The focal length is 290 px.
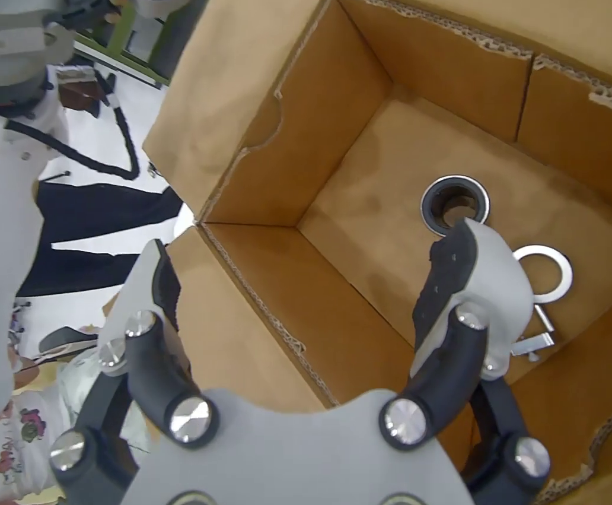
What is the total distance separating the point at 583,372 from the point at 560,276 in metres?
0.085

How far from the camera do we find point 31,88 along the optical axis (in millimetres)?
151

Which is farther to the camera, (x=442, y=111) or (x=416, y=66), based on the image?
(x=442, y=111)

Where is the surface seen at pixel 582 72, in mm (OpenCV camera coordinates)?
(127, -81, 108)

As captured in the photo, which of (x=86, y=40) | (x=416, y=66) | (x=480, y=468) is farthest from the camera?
(x=86, y=40)

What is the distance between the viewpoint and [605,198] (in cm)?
20.5

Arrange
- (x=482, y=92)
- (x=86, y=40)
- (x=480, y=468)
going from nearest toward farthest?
(x=480, y=468)
(x=482, y=92)
(x=86, y=40)

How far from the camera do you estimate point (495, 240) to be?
8.8 centimetres

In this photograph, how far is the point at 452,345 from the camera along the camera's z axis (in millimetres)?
70

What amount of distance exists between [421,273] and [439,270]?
0.724 ft

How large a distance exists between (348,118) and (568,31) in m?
0.213

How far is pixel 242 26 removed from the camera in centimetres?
21.5

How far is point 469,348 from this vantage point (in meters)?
0.069

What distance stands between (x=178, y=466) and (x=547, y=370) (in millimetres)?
293

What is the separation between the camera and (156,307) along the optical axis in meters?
0.091

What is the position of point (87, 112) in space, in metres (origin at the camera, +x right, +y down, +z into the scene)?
(-1.828, -1.153, 2.177)

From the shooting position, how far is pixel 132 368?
73 mm

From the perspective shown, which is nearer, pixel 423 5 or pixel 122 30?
pixel 423 5

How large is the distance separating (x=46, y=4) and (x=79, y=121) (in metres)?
3.019

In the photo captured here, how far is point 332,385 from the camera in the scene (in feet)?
0.684

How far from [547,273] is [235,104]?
0.316 meters

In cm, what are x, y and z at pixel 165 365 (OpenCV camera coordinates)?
(-3.6, 2.9, 7.4)
